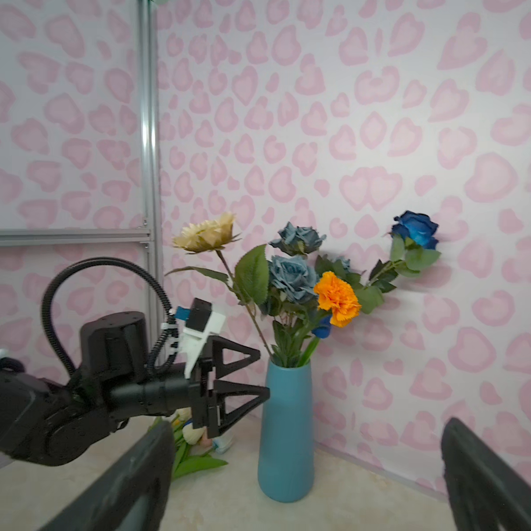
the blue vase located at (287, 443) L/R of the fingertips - left
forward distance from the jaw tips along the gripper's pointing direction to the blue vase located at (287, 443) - 24 cm
